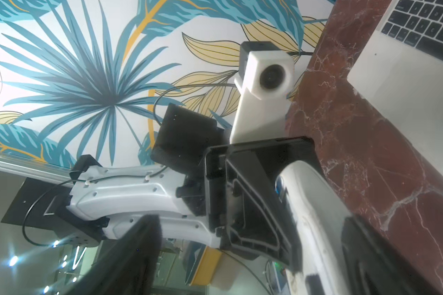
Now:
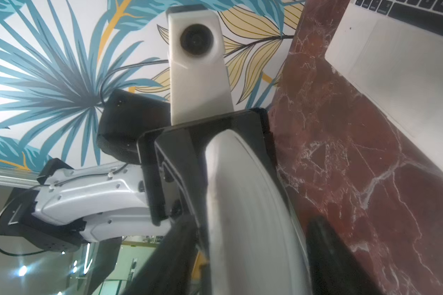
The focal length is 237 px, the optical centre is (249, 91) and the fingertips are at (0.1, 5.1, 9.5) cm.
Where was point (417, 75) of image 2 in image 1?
out of view
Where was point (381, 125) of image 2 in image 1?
[405, 152]
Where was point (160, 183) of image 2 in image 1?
[224, 196]
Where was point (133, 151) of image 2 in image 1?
[185, 162]
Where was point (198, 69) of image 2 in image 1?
[267, 100]
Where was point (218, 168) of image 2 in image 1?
[306, 197]
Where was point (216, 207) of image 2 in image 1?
[320, 233]
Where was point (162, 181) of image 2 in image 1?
[229, 194]
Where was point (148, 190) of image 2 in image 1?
[210, 200]
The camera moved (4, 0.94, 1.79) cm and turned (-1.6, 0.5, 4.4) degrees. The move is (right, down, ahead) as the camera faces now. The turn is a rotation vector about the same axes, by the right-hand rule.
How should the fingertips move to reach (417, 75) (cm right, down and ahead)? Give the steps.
In image 1: out of view, so can't triangulate
Depth ≈ 24.8 cm
Right of the camera = (x − centre x) × depth / focal length = (417 − 249) × 24.8 / 237 = 17.6 cm
Down from the camera = (y − centre y) × depth / focal length = (75 − 91) × 24.8 / 237 = -1.7 cm
Offset = (right, down, depth) − fingertips = (17.6, -1.7, 24.8) − (0.1, 5.1, 9.5) = (17.5, -6.8, 15.3) cm
Would closing now pinch that exact spot? no
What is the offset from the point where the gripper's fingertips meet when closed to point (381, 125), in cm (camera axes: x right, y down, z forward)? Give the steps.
In image 1: (405, 152)
Lens distortion: small
Without the rotation = (405, 152) rotated by (1.6, -0.5, -4.4) degrees = (405, 133)
Parallax in x = 405 − 381 = 24 px
Pixels from centre = 405 − 249 = 156 px
Depth = (focal length × move right − pixels from centre × move ahead) / parallax = (237 × 4 − 156 × 1.79) / 24 = (948 − 279.24) / 24 = 668.76 / 24 = 27.9 cm
Right of the camera ≈ 15.6 cm
Down from the camera ≈ 3.8 cm
Offset = (right, down, depth) − fingertips = (15.6, 3.8, 27.9) − (0.1, 5.1, 9.5) = (15.5, -1.3, 18.4) cm
Would closing now pinch that exact spot? no
